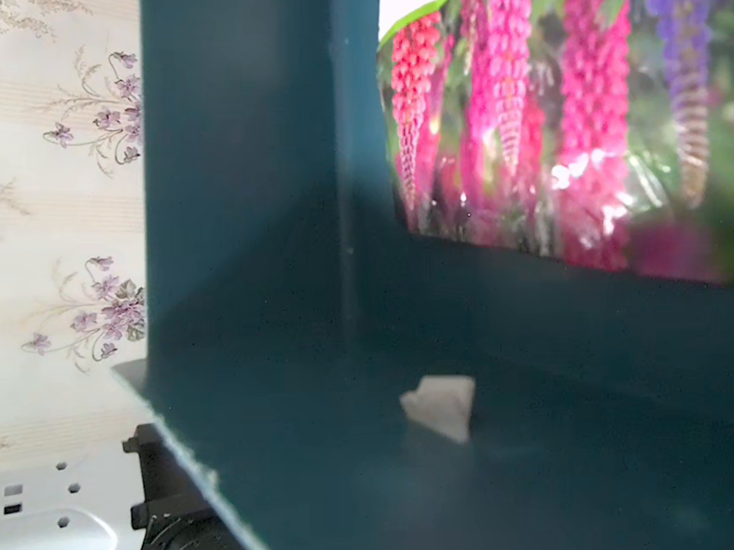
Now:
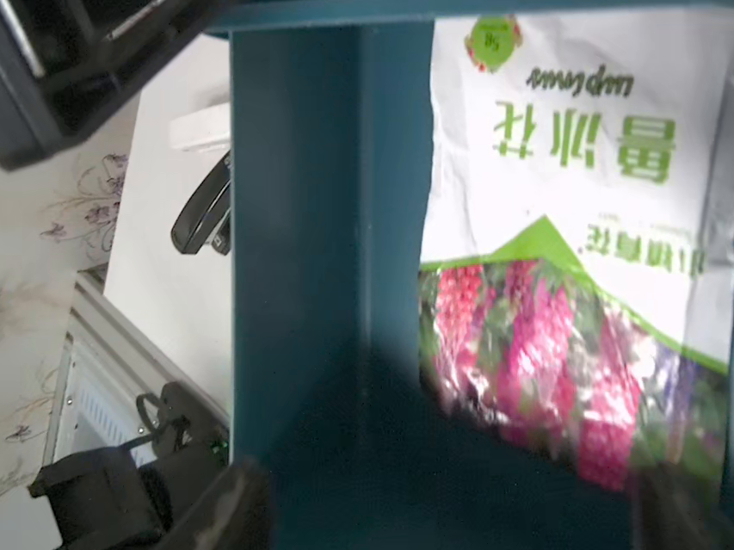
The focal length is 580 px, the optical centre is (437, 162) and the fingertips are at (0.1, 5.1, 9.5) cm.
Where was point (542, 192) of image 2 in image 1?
out of view
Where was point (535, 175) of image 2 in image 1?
out of view
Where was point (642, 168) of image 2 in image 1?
out of view
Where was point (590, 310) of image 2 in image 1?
out of view
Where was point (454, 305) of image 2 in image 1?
[410, 75]
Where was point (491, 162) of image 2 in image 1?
out of view
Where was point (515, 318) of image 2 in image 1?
[473, 55]
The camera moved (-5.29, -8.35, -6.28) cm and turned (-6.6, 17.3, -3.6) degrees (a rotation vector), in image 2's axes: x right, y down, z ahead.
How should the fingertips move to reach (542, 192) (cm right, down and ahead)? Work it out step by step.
Same point in image 1: out of view, so can't triangulate
Estimated depth ≈ 17.6 cm
Right of the camera = (x − centre x) × depth / focal length = (542 − 437) × 17.6 / 580 = 3.2 cm
Down from the camera = (y − centre y) × depth / focal length = (192 − 162) × 17.6 / 580 = 0.9 cm
Offset = (right, down, depth) − fingertips = (3.2, 0.9, 17.6) − (0.1, 5.1, 9.5) = (3.1, -4.2, 8.1) cm
Between the fingers? no
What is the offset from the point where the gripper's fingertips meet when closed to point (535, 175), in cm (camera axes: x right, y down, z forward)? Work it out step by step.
Same point in image 1: out of view, so can't triangulate
Estimated depth ≈ 17.8 cm
Right of the camera = (x − centre x) × depth / focal length = (535 − 437) × 17.8 / 580 = 3.0 cm
Down from the camera = (y − centre y) × depth / focal length = (175 − 162) × 17.8 / 580 = 0.4 cm
Offset = (right, down, depth) − fingertips = (3.0, 0.4, 17.8) − (0.1, 5.1, 9.5) = (2.9, -4.7, 8.3) cm
Between the fingers? no
